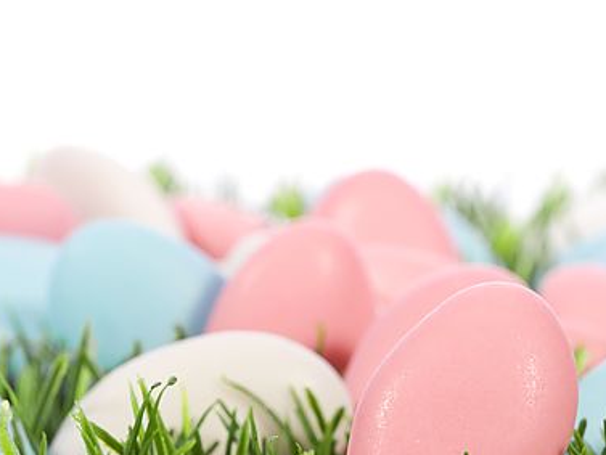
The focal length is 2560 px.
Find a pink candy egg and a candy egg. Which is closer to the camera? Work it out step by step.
Pink candy egg: at (457, 412), depth ~ 23.8 cm
Candy egg: at (206, 393), depth ~ 27.0 cm
Compare the depths: 23.8 < 27.0
Closer to the camera: pink candy egg
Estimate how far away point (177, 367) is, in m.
0.272
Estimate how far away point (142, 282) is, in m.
0.319
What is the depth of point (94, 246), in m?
0.322
